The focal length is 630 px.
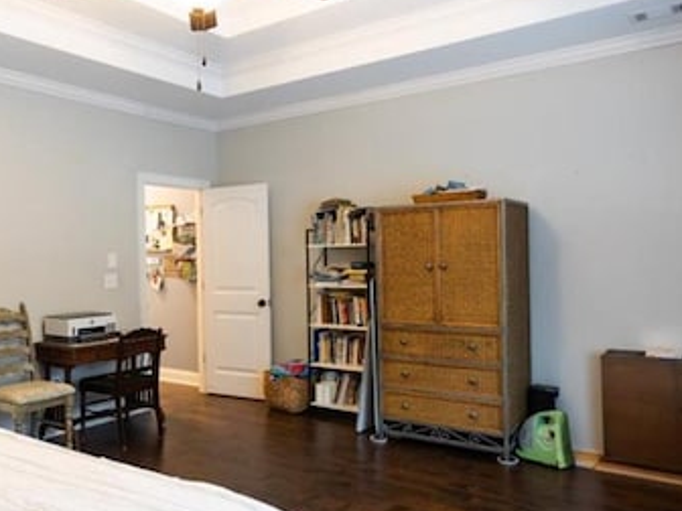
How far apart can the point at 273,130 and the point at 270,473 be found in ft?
10.4

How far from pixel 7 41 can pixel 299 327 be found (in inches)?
129

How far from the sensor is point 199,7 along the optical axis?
2528mm

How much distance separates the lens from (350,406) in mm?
5175

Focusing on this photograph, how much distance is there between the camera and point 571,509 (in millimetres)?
3462

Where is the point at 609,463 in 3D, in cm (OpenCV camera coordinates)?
(168, 132, 419)

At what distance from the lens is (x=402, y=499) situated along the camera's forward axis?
3514 mm

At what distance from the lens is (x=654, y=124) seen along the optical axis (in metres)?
4.24

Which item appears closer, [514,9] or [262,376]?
[514,9]

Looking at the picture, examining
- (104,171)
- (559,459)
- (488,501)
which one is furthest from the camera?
(104,171)

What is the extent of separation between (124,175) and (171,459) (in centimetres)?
238

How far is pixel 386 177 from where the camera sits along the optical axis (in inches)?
205

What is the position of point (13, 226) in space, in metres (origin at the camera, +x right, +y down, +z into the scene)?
(-2.34, -0.21, 4.27)

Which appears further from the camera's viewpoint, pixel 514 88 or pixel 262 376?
pixel 262 376

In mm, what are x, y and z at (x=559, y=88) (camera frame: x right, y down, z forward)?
(1457, -1135, 4527)

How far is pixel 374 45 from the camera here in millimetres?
4485

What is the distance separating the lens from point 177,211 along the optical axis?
6819 millimetres

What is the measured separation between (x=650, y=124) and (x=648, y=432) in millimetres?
1909

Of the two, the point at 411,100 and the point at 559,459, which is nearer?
the point at 559,459

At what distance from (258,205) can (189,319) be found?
1760mm

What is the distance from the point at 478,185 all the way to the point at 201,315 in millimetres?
2927

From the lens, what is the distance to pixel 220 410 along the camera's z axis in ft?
17.9

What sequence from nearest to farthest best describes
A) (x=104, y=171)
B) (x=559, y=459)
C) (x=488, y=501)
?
(x=488, y=501) < (x=559, y=459) < (x=104, y=171)
